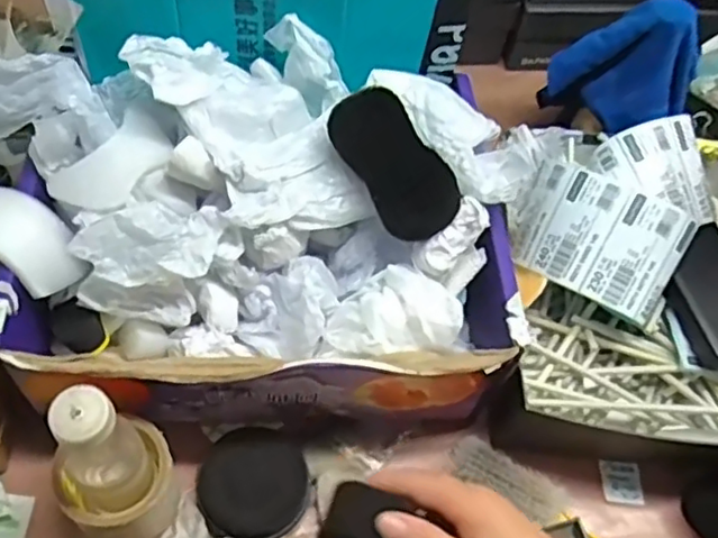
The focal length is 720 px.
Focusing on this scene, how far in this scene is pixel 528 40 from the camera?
2.897ft

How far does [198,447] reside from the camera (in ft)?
2.07

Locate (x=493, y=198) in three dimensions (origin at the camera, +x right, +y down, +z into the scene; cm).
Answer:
(10.2, -5.4, 55.8)

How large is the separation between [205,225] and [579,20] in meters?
0.55

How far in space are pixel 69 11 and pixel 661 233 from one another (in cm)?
53.5

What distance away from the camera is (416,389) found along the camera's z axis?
58.3 cm

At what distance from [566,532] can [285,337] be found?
0.847 ft

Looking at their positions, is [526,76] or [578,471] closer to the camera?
[578,471]

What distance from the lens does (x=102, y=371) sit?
507 mm

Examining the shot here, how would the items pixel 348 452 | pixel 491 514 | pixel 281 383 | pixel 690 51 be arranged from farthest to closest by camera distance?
pixel 690 51
pixel 348 452
pixel 281 383
pixel 491 514

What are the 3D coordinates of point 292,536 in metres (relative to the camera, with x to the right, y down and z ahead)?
(-0.054, 0.215, 0.575)

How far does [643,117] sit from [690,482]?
13.63 inches

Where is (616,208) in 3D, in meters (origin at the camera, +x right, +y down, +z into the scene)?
(0.217, -0.051, 0.634)

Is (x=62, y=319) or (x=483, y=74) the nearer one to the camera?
(x=62, y=319)

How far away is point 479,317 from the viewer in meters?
0.61

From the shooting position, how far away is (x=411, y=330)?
0.56 metres

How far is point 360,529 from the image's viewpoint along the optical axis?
41.2 centimetres

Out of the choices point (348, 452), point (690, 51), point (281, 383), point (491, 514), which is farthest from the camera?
point (690, 51)

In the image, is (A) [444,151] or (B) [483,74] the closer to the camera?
(A) [444,151]

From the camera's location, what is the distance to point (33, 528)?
0.58 metres

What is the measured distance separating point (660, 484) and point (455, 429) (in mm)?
177

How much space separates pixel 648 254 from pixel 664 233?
0.070 feet

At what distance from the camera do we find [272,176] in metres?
0.57
